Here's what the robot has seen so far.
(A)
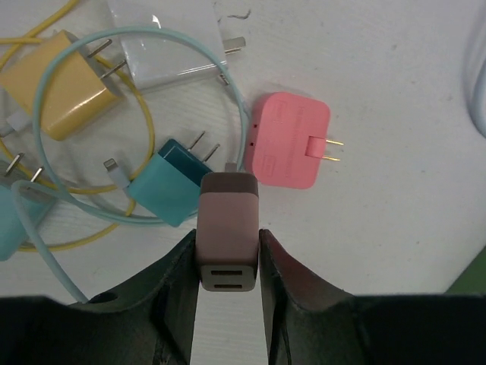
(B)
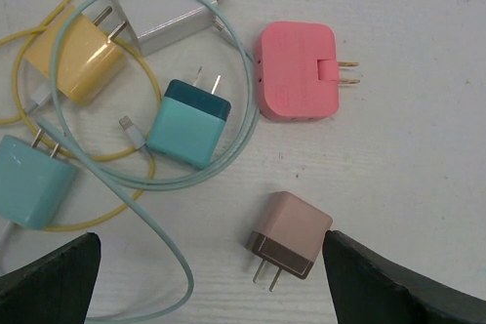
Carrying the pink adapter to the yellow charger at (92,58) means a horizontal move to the left in the frame.
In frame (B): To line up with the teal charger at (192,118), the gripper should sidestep left.
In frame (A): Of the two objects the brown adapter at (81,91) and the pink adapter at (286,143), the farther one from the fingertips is the brown adapter.
